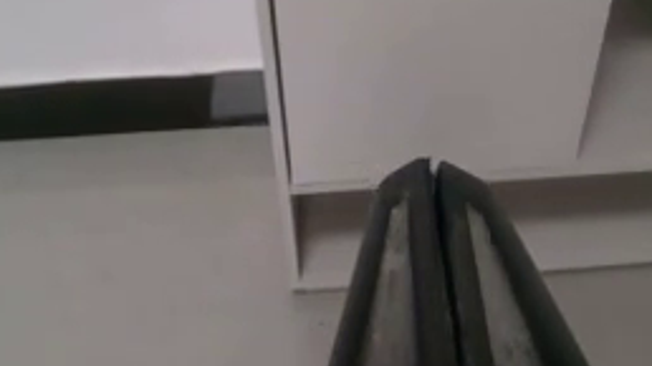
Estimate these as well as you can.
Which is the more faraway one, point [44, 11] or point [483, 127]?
point [44, 11]
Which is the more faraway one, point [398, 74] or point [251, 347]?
point [251, 347]
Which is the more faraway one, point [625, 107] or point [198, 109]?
point [198, 109]
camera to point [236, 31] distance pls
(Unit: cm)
94.1 centimetres
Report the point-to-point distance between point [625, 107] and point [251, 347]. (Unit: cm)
43.1 centimetres
